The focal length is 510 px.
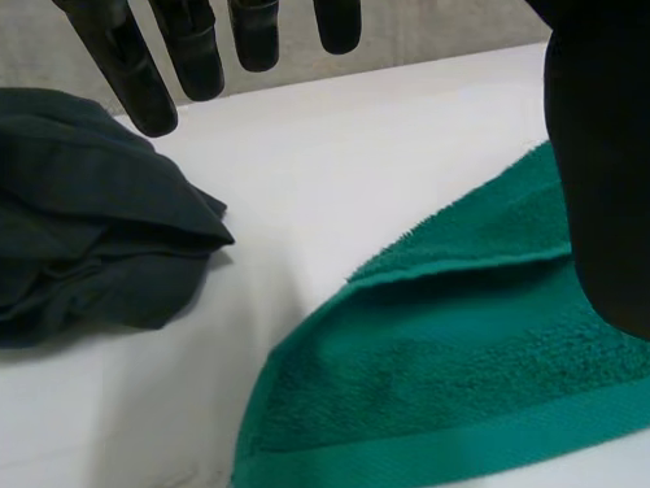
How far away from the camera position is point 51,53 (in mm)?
612

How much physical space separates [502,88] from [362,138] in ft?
0.649

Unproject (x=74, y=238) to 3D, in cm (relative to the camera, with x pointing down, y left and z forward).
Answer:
(-0.3, 11.7, 24.5)

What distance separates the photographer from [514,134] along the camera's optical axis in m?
0.429

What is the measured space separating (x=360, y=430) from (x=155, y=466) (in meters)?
0.079

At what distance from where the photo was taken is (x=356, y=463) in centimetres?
18.1

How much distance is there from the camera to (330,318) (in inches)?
8.93

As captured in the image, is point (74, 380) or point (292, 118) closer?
point (74, 380)

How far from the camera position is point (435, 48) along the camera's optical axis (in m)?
0.682

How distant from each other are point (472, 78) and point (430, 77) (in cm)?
5.0

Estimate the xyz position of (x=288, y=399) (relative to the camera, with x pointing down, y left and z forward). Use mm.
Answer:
(61, 14, 202)

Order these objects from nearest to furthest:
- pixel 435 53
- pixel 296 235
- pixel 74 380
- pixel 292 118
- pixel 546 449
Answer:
pixel 546 449
pixel 74 380
pixel 296 235
pixel 292 118
pixel 435 53

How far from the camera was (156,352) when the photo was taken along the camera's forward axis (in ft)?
0.804

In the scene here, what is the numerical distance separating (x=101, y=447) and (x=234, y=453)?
5.4 centimetres

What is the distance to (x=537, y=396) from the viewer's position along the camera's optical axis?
0.190 meters

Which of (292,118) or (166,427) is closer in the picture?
(166,427)

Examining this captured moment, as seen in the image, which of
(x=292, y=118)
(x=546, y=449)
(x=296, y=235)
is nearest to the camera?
(x=546, y=449)

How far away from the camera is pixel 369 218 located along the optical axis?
1.079 feet

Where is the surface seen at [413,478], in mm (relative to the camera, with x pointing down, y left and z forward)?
(82, -31, 176)

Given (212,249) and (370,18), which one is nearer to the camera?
(212,249)

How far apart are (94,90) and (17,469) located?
1.790 feet

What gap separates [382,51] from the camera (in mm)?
669

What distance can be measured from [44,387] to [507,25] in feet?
2.322
